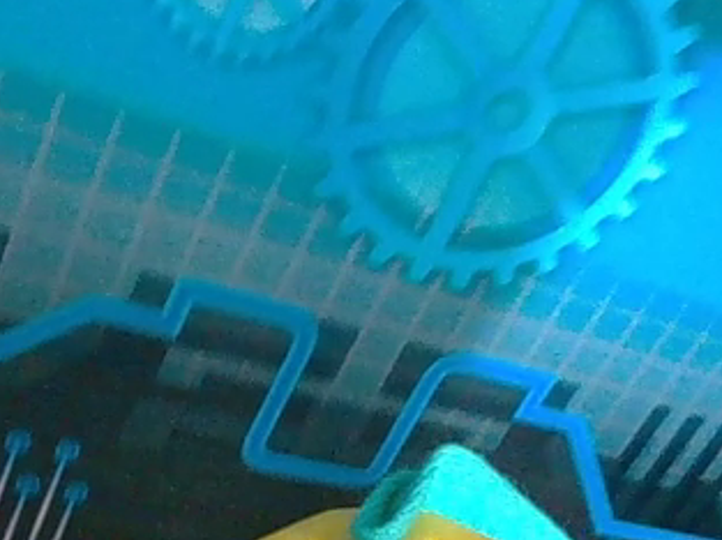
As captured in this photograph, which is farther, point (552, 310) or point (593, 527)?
point (593, 527)

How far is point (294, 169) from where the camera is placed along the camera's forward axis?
608mm

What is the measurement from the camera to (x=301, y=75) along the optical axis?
574mm

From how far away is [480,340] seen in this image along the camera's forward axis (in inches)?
28.61

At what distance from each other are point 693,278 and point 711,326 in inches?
2.39

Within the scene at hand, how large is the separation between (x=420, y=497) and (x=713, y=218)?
2.258ft

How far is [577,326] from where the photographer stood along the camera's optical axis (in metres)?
0.745

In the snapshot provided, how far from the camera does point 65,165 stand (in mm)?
567

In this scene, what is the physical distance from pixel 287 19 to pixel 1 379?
32.4 cm

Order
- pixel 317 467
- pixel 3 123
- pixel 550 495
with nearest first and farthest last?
1. pixel 3 123
2. pixel 317 467
3. pixel 550 495

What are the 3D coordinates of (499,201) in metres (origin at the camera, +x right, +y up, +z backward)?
(0.102, 0.051, -0.662)

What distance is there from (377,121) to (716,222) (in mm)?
306

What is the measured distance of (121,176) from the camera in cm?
58.1

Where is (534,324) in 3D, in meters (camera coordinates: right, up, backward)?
(0.140, -0.043, -0.732)

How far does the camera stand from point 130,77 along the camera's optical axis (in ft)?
1.797

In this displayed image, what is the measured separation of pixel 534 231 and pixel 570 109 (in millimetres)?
100

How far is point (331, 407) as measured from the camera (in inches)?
28.51

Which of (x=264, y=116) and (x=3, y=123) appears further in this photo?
(x=264, y=116)

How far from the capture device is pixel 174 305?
641 millimetres

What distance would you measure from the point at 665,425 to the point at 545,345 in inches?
6.90

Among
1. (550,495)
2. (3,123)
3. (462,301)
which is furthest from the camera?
(550,495)

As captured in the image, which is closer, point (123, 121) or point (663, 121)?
point (123, 121)

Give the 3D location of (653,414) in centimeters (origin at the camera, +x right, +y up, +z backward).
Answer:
(26.7, -13.0, -82.1)
